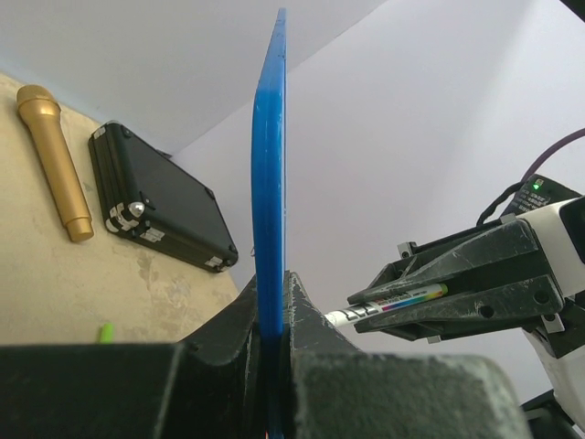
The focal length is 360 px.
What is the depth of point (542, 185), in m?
0.289
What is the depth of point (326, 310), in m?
0.799
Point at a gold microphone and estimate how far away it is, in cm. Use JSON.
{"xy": [39, 110], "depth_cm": 46.7}
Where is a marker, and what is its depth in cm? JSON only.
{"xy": [356, 313], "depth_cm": 21.2}
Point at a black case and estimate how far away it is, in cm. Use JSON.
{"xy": [155, 206], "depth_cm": 54.0}
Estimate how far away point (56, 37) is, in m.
0.526
